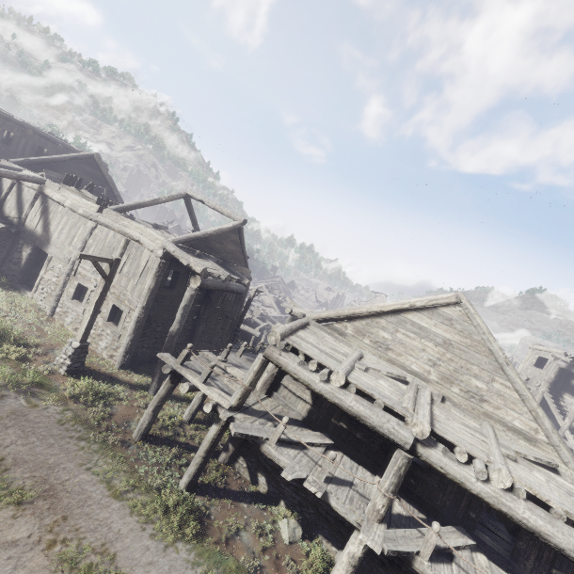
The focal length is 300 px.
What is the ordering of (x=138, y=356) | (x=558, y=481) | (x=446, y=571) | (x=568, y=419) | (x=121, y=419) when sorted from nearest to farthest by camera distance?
(x=446, y=571)
(x=558, y=481)
(x=121, y=419)
(x=138, y=356)
(x=568, y=419)

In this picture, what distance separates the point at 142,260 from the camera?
1376cm

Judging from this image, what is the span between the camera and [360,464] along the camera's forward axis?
9.50 metres

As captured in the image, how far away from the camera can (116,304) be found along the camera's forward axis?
13.7 metres

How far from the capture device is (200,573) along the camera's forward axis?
709 cm

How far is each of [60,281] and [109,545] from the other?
12.3 metres

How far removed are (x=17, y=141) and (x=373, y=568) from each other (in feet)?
105

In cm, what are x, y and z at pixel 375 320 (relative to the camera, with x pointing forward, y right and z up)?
(1058, 312, -117)

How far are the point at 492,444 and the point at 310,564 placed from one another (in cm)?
605

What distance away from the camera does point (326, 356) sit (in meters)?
9.20

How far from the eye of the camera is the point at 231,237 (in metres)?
17.8

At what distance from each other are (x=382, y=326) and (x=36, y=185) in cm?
1935

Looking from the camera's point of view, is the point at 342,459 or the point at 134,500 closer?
the point at 134,500

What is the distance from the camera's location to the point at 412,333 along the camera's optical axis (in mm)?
10062

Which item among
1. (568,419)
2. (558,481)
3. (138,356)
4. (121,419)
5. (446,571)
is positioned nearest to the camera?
(446,571)

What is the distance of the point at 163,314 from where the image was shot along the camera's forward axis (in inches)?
584

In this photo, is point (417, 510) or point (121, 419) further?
point (121, 419)

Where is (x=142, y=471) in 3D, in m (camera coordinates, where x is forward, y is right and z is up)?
(9.04, -4.29, -5.49)

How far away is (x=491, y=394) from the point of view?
901cm

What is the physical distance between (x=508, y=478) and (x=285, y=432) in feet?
18.1

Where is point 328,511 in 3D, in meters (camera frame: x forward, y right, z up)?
(9.71, 1.33, -7.14)

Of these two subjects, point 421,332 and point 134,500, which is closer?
point 134,500

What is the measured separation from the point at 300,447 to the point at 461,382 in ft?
17.4
